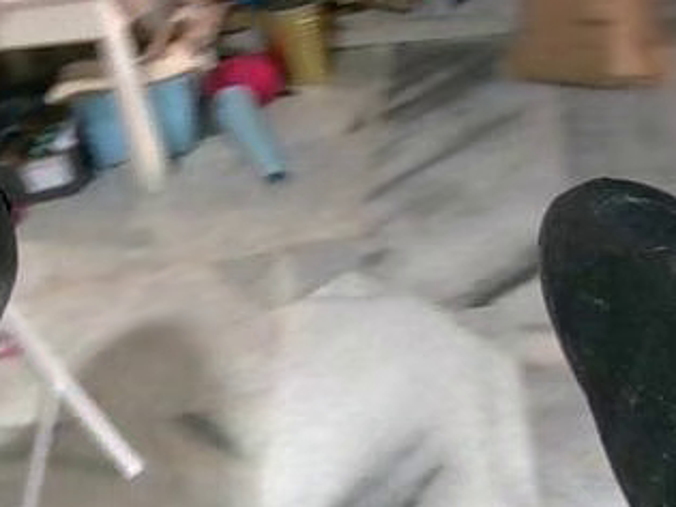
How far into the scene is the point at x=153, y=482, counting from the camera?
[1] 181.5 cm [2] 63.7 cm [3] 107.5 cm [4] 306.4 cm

3

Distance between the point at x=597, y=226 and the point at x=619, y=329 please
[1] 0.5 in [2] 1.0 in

1

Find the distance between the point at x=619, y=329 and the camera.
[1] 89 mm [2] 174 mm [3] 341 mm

1

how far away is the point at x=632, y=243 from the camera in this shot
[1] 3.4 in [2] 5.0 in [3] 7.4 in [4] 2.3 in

1

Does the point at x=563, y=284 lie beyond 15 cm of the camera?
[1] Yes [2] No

2

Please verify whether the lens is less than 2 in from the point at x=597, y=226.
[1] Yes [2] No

2

